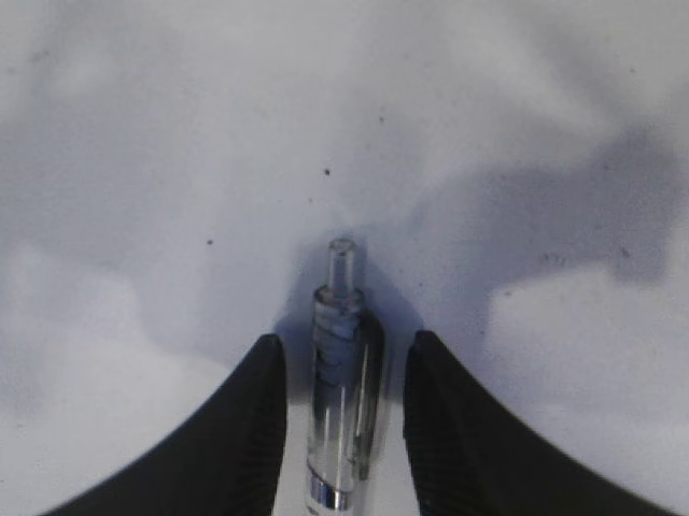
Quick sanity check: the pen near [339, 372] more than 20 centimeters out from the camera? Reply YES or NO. NO
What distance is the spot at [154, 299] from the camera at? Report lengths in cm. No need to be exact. about 12 centimeters
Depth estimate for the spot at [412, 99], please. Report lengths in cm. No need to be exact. about 10 centimeters
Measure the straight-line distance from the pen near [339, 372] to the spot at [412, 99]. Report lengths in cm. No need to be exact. about 6 centimeters
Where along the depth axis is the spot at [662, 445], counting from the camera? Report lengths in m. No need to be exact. about 0.12 meters
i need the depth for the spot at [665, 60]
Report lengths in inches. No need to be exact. about 4 inches
